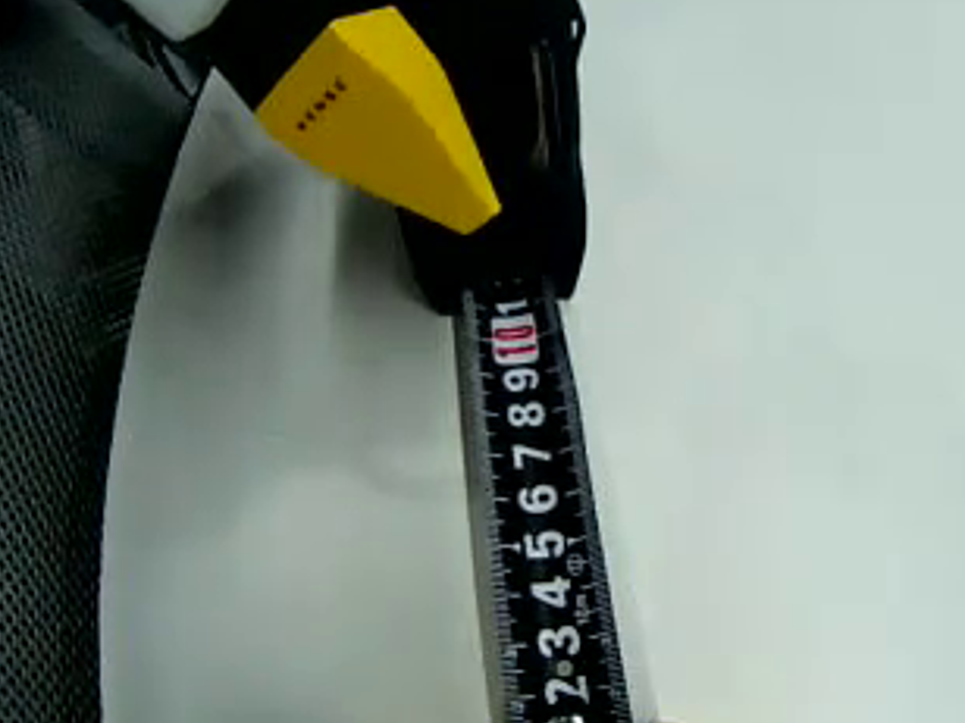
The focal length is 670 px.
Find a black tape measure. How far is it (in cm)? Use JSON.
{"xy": [559, 677], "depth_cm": 12.0}
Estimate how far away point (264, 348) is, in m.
0.170
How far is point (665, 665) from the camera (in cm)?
13.1
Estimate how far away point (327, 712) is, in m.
0.129
